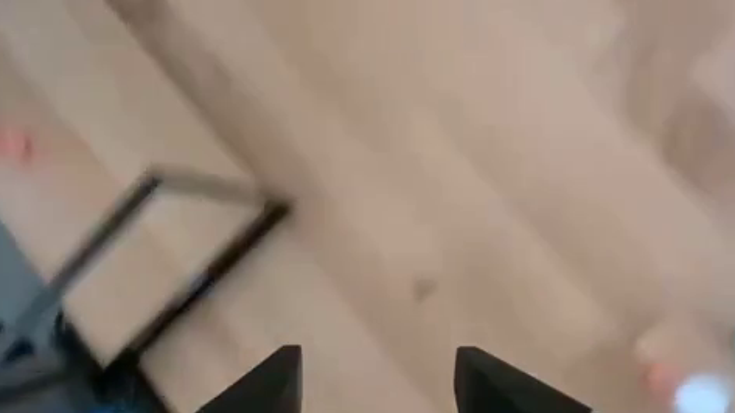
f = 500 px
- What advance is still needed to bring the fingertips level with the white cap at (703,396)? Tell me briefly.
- 5.7 inches ahead.
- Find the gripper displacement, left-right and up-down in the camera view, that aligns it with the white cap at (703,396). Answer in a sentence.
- Translate 7.7 inches to the right and 4.2 inches down.
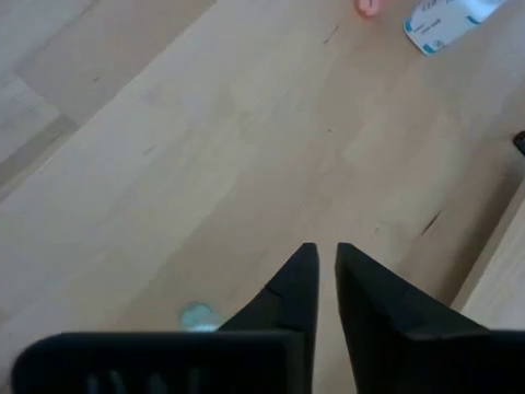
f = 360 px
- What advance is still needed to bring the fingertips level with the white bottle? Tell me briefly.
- 7.8 inches ahead.
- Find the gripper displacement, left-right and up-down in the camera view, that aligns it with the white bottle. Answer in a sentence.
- Translate 4.1 inches to the right and 3.7 inches up.
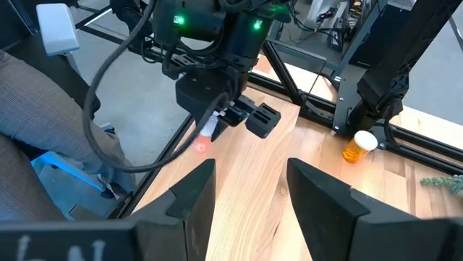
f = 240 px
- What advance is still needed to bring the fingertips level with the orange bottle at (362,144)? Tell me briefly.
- 13.3 inches ahead.
